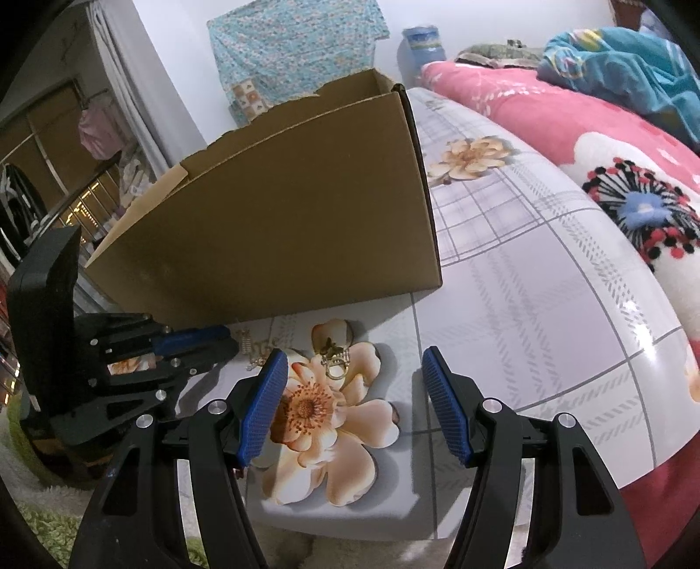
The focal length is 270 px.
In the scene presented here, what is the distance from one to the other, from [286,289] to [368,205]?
82 millimetres

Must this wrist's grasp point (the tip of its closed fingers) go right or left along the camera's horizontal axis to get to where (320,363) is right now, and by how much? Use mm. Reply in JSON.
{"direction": "left", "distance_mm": 25}

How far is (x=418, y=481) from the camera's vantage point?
0.102 metres

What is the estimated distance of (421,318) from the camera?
16.0 centimetres

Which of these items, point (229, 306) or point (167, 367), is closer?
point (167, 367)

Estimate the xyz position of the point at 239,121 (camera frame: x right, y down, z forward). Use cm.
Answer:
(-95.5, -135.8, 171.4)

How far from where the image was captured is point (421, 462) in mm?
108

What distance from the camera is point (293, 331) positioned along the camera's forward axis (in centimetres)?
18.7

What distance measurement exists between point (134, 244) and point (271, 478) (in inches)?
6.50

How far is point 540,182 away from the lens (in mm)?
181

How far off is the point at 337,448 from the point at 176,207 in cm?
15.1

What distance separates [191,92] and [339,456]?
6.938ft

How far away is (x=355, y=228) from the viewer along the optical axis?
132 mm

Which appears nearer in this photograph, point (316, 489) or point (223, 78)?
point (316, 489)

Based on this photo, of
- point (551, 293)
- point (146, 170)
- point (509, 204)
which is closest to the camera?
point (551, 293)

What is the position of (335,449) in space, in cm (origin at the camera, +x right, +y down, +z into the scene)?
(-1.2, 8.5, 12.5)

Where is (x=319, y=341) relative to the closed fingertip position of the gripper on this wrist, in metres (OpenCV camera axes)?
(-0.027, -0.003, 0.045)

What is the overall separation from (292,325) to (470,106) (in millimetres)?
509

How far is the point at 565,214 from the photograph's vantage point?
0.152 m

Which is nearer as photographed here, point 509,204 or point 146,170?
point 509,204

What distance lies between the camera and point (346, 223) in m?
0.129

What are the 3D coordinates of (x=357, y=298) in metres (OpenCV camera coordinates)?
(-0.001, 0.006, 0.182)

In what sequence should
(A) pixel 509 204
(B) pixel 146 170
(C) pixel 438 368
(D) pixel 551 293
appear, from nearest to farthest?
(C) pixel 438 368, (D) pixel 551 293, (A) pixel 509 204, (B) pixel 146 170

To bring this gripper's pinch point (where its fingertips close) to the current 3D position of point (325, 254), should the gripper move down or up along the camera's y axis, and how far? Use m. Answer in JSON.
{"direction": "up", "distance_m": 0.056}

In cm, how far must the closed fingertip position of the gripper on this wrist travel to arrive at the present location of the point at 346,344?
3.8

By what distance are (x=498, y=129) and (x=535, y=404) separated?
0.312 m

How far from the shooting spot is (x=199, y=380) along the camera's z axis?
190 mm
